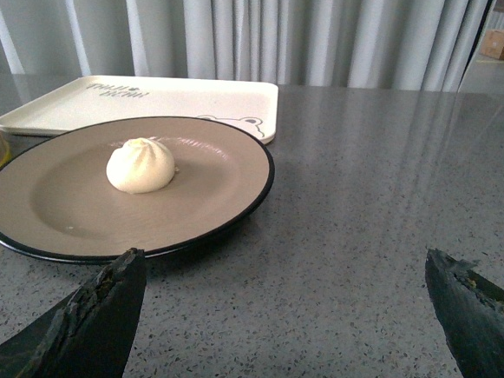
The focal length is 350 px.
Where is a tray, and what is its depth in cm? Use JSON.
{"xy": [190, 99], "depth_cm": 60.6}
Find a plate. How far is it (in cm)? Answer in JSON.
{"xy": [216, 178], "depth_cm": 31.4}
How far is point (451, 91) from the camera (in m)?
0.693
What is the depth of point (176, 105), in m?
0.576
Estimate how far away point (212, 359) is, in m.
0.194
